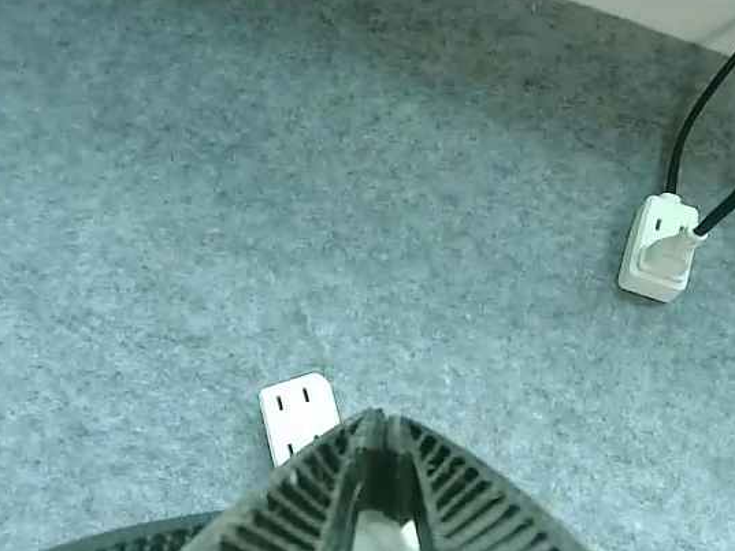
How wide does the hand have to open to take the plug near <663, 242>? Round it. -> 3 cm
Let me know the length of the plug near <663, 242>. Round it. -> 5 cm
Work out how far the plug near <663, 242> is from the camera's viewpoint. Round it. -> 27 cm
